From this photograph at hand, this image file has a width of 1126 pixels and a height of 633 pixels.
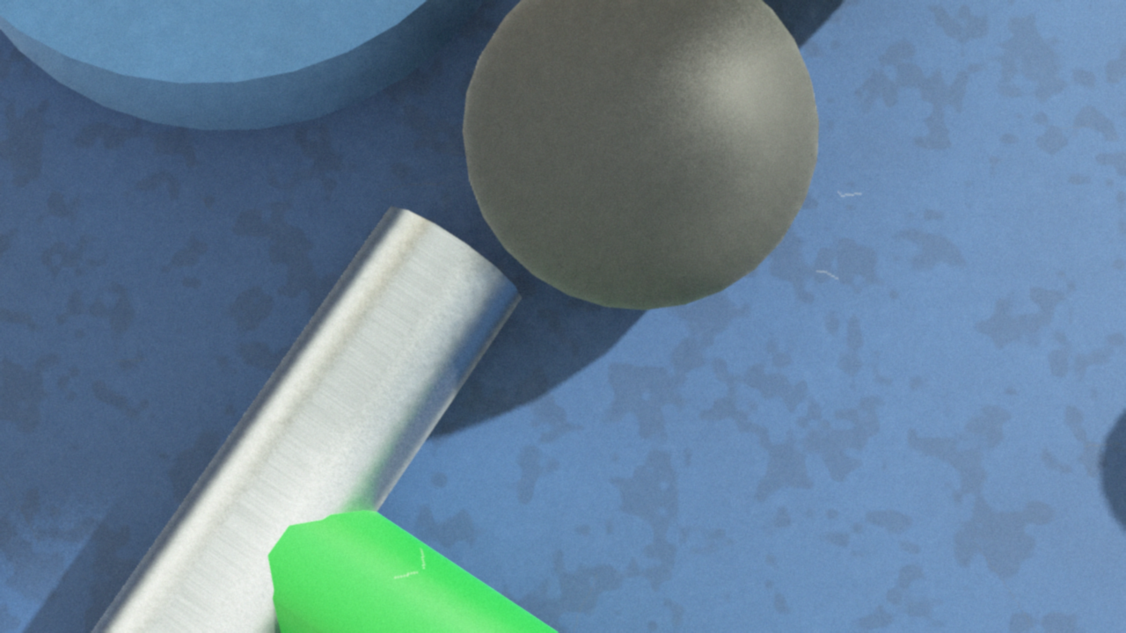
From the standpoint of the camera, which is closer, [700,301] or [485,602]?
[485,602]

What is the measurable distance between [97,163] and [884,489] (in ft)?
0.48

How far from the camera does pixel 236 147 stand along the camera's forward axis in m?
0.32

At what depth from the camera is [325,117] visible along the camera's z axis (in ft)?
1.05

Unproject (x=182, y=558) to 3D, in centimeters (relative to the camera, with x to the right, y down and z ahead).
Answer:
(-5.8, 3.7, 27.8)

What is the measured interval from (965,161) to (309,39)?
11.6 centimetres

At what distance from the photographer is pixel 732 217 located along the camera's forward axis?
0.885ft

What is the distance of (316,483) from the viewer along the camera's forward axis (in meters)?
0.28

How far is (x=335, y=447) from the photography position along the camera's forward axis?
0.28m

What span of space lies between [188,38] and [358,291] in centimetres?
5.2

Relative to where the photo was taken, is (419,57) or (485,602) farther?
(419,57)

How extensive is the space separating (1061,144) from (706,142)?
88 millimetres

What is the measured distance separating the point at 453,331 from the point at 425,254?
13 mm

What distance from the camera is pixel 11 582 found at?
0.990 ft

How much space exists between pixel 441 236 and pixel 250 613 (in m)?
0.07

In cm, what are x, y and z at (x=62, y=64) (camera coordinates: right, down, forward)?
(-8.4, -4.3, 30.5)

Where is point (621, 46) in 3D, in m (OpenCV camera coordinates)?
(0.009, -0.039, 0.264)

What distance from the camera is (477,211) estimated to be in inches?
12.47

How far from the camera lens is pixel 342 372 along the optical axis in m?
0.28

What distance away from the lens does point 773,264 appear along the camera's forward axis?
31.5 centimetres
